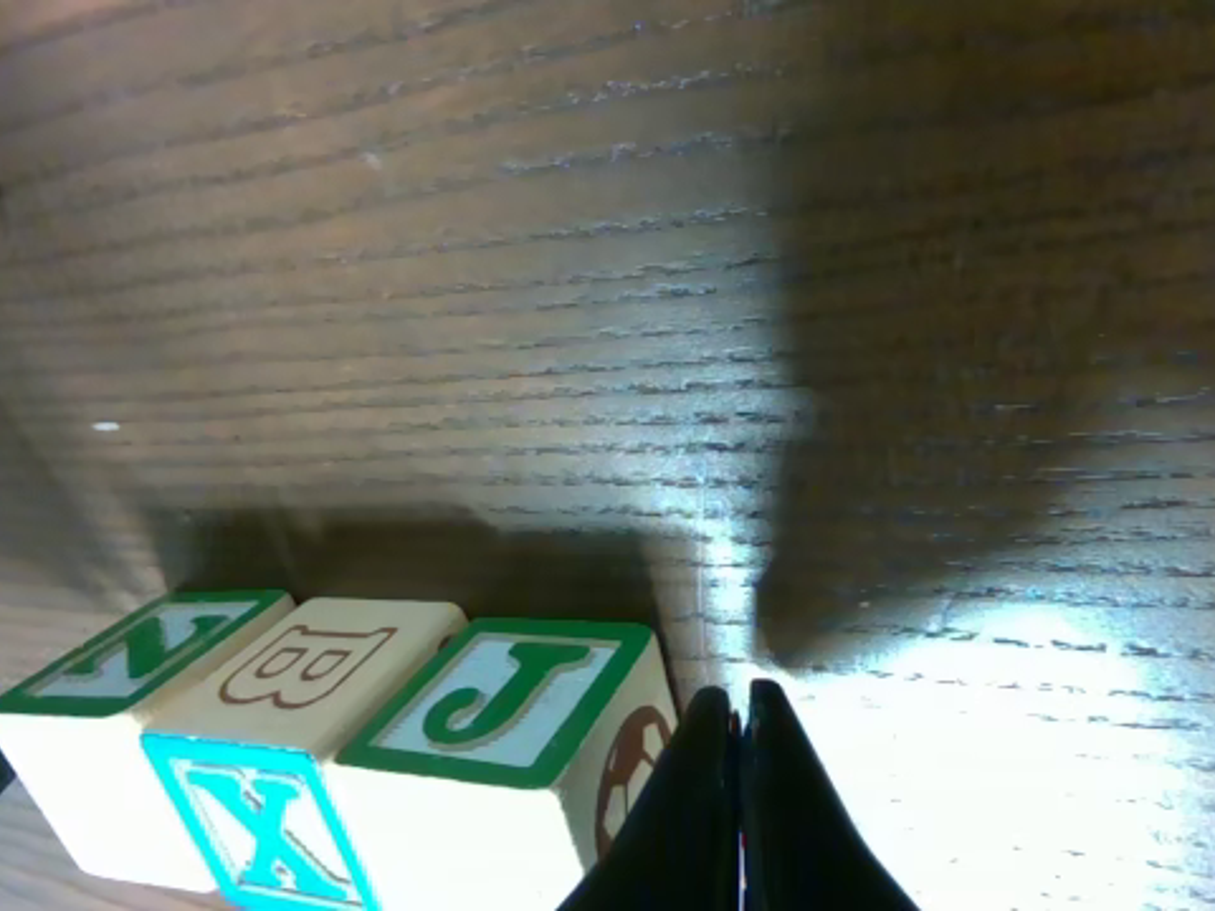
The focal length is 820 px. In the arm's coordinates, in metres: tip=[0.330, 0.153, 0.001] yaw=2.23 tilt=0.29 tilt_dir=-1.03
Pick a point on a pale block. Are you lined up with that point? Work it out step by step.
Pale block: at (239, 742)
Spot straight below the gripper: (752, 685)
Error right in the image ≈ -0.052 m
Error up in the image ≈ 0.001 m
Image right, in the arm's axes = (cos(yaw), sin(yaw)) = (cos(2.23), sin(2.23)) = (-0.612, 0.790)
Image up, in the arm's axes = (-sin(yaw), cos(yaw)) = (-0.790, -0.612)
Move = error right × image right + error up × image up = -0.052 × (-0.612, 0.790) + 0.001 × (-0.790, -0.612) = (0.031, -0.042) m
Target = tip + move = (0.330, 0.153) + (0.031, -0.042) = (0.361, 0.111) m
Distance to move = √(0.031² + (-0.042)²) = 0.052 m
Lined up (within 0.02 m)? 0.052 ≥ 0.02, so no
